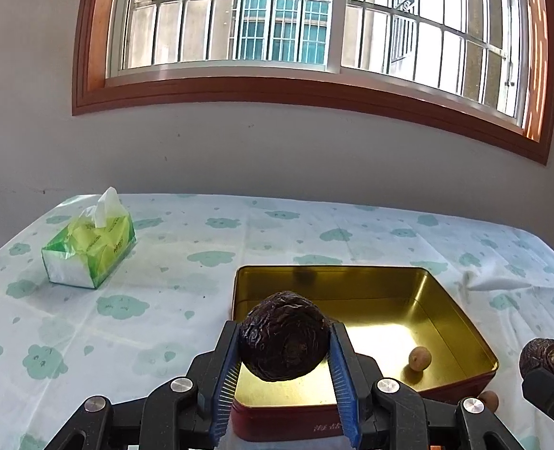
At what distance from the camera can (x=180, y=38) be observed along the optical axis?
0.817 meters

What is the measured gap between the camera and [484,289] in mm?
380

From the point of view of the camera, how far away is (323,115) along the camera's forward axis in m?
0.702

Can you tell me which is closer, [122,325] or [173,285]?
[122,325]

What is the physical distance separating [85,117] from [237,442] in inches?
35.78

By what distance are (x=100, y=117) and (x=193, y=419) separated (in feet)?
2.931

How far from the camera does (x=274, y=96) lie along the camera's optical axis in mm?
684

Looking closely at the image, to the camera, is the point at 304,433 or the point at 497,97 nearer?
the point at 304,433

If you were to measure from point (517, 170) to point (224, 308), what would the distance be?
3.174 feet

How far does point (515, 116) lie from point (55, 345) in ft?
4.266

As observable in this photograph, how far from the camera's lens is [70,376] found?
0.200m

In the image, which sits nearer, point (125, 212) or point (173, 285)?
point (173, 285)

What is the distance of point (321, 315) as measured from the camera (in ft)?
0.363

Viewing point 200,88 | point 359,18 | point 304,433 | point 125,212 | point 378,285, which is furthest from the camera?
point 359,18

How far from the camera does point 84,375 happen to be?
20.6 cm

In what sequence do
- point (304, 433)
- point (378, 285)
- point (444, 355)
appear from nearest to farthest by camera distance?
point (304, 433), point (444, 355), point (378, 285)

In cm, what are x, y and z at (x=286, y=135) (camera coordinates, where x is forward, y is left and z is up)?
(72.6, -2.3, 22.8)

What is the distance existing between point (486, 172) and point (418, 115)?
0.295m

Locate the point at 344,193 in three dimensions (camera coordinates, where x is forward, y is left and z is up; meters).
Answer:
(0.772, -0.181, 0.088)

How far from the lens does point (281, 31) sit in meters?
0.806

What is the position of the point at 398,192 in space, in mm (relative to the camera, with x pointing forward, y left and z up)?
(763, -336, 96)

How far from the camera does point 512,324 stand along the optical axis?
29.3cm

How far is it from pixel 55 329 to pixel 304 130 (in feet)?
2.203
